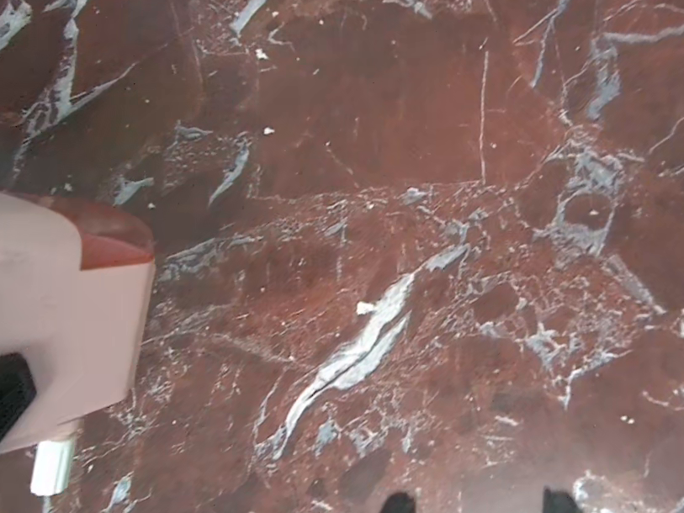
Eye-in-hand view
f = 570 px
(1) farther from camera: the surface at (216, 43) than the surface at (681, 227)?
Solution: yes
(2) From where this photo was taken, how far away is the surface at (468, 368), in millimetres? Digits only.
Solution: 253
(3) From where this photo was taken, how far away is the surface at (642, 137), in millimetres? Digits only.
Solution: 225
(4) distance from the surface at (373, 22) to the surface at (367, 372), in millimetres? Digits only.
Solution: 162
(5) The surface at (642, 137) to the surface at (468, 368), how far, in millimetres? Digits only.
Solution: 124
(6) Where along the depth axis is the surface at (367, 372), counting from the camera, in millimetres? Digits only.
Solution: 274
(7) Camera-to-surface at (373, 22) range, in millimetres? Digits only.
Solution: 286
